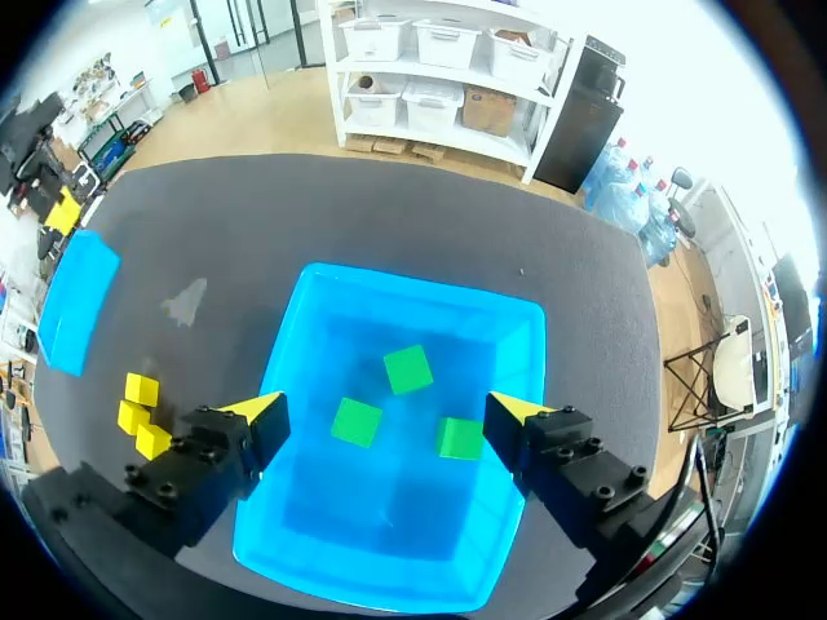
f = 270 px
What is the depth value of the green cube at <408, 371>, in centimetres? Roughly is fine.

approx. 19 cm

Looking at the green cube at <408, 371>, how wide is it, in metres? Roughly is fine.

approx. 0.03 m

